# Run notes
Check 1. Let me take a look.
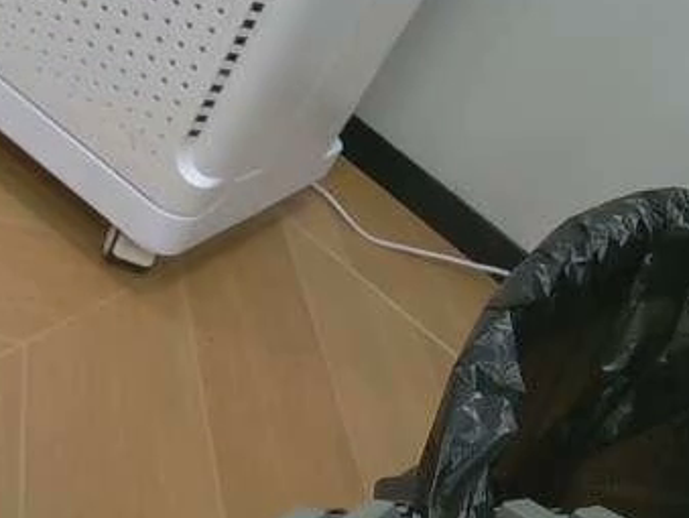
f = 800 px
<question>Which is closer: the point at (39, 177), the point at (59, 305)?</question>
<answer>The closer one is the point at (59, 305).</answer>
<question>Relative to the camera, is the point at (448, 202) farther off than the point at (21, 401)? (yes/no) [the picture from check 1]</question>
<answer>Yes</answer>
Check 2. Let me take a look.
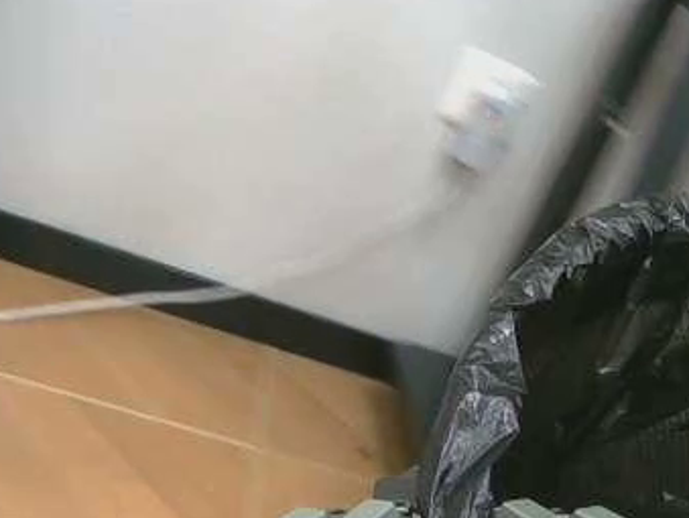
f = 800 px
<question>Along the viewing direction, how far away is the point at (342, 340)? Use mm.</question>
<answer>Approximately 1035 mm.</answer>
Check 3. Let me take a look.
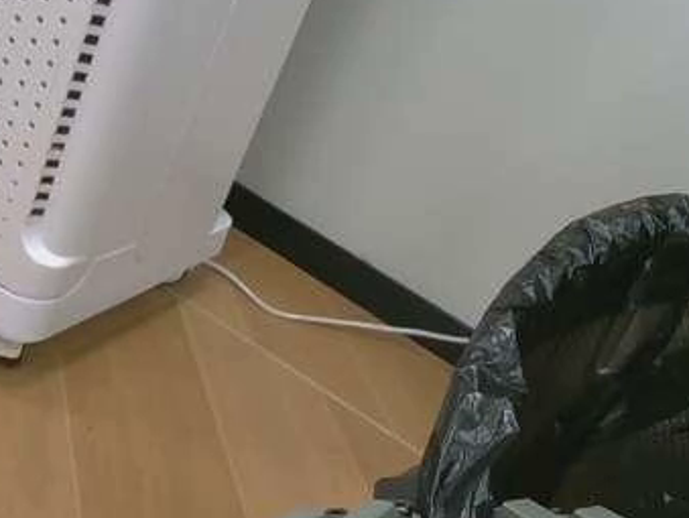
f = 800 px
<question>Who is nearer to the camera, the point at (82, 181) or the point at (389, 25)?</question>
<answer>The nearer one is the point at (82, 181).</answer>
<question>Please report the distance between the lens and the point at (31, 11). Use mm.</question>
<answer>Maybe 568 mm.</answer>
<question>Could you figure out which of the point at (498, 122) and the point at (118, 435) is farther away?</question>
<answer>The point at (498, 122), it's more distant.</answer>
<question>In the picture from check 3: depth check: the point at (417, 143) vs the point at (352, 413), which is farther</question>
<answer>The point at (417, 143) is further away.</answer>
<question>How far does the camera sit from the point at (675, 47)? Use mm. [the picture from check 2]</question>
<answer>Roughly 792 mm.</answer>
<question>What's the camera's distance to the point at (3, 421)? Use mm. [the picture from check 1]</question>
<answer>Looks like 557 mm.</answer>
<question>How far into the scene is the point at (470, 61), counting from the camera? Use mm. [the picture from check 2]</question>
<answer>It's 926 mm away.</answer>
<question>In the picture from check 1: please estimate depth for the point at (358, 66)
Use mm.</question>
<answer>The depth is 776 mm.</answer>
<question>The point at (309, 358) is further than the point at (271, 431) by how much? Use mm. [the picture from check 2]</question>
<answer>Roughly 176 mm farther from the camera.</answer>
